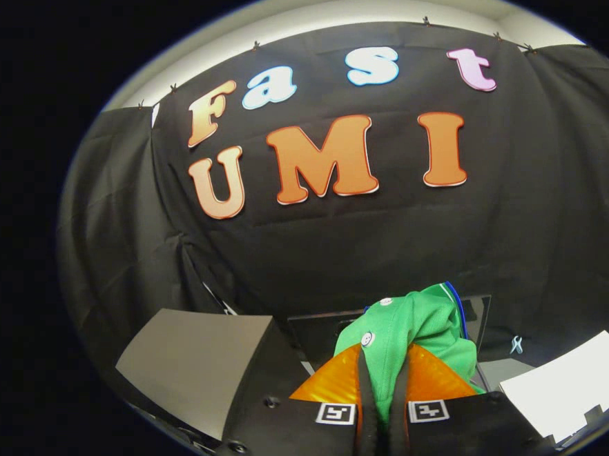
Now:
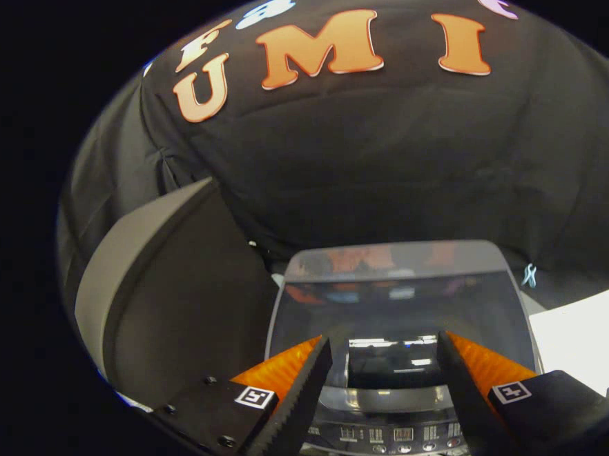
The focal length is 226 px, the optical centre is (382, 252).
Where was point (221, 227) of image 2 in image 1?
[280, 346]
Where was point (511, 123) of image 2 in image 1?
[484, 227]
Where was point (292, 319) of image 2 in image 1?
hidden
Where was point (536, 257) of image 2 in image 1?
[520, 329]
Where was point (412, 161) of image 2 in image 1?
[405, 272]
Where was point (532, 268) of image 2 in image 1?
[517, 338]
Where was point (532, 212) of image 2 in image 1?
[511, 296]
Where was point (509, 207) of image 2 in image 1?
[490, 296]
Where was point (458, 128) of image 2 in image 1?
[441, 241]
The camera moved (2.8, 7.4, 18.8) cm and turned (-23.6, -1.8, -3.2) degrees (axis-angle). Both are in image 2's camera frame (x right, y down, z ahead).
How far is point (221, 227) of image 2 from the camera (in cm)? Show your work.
Same point in image 1: (280, 346)
Lens distortion: too large to triangulate
Depth ≈ 26.4 cm
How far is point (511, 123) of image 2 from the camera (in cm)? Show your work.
Same point in image 1: (484, 227)
Lens distortion: too large to triangulate
Depth ≈ 54.7 cm
